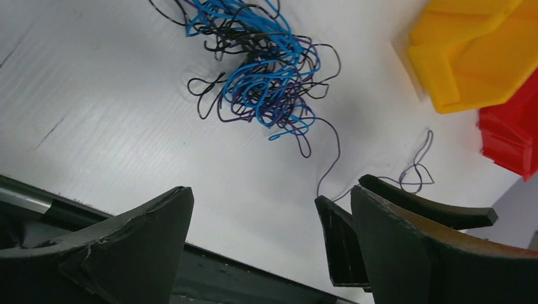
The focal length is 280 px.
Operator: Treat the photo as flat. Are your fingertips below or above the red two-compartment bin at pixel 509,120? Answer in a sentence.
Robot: In the photo, the fingertips are below the red two-compartment bin at pixel 509,120.
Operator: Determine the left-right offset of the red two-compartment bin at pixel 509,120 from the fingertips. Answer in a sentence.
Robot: To line the gripper up with the red two-compartment bin at pixel 509,120, it needs to move 35.2 cm right.
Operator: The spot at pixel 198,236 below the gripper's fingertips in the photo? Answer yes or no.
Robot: Yes.
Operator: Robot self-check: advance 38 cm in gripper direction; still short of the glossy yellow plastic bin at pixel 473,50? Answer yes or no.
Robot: no
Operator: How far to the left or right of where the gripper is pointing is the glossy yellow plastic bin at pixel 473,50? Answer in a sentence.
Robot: Measured left/right from the fingertips, the glossy yellow plastic bin at pixel 473,50 sits 25.4 cm right.
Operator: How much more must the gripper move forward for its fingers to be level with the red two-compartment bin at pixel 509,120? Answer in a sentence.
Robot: The approach depth from the fingertips to the red two-compartment bin at pixel 509,120 is about 21.9 cm.
